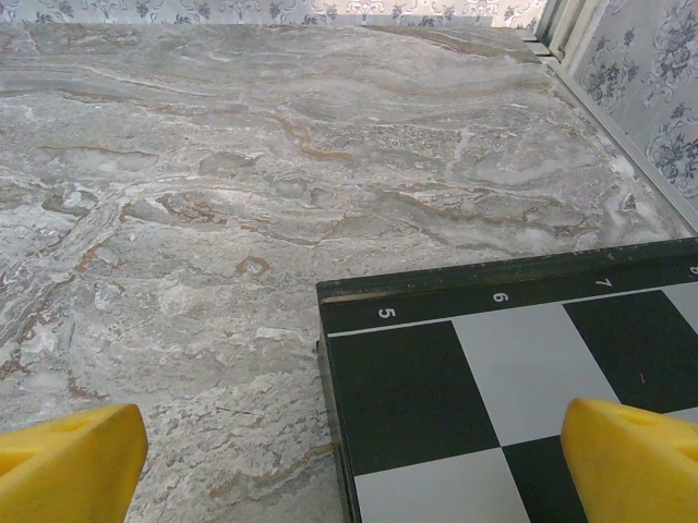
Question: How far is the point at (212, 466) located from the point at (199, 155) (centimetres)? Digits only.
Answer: 17.2

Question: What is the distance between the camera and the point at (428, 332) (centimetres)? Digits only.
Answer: 13.4

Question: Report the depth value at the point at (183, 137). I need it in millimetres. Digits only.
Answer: 256

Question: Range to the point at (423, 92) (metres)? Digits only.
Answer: 0.308

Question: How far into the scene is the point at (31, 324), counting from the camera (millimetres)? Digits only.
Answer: 171

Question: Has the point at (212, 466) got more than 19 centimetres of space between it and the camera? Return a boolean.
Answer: false

